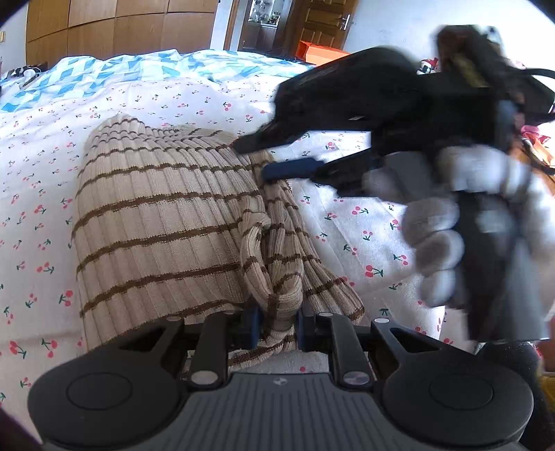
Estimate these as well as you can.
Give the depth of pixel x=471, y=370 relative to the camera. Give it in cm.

Around 5.2 cm.

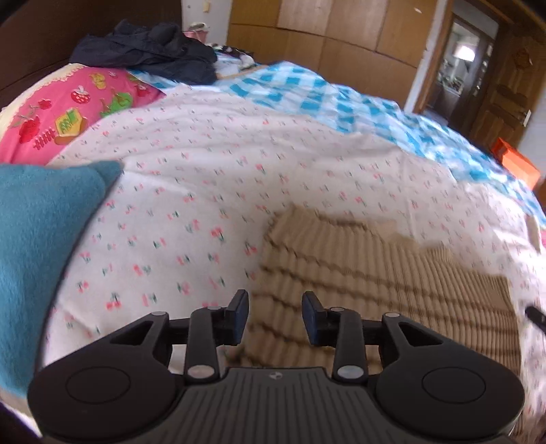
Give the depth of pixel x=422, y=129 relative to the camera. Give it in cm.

Around 76.5 cm.

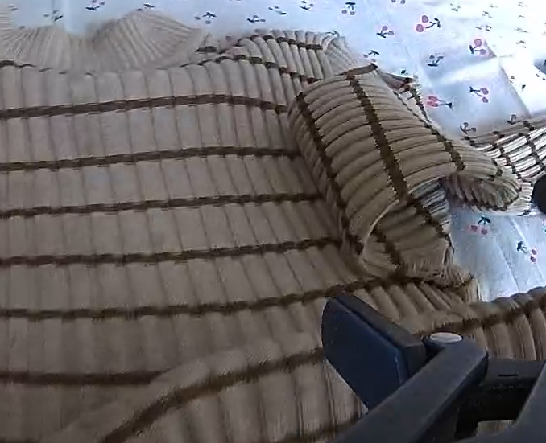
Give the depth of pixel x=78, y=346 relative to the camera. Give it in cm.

Around 20.8 cm.

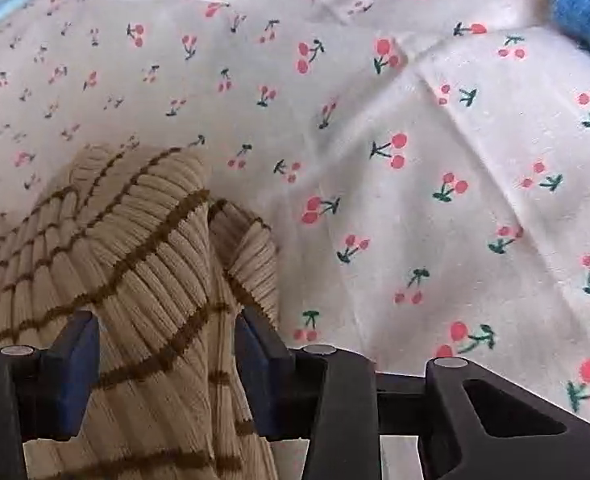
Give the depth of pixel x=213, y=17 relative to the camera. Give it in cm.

Around 31.2 cm.

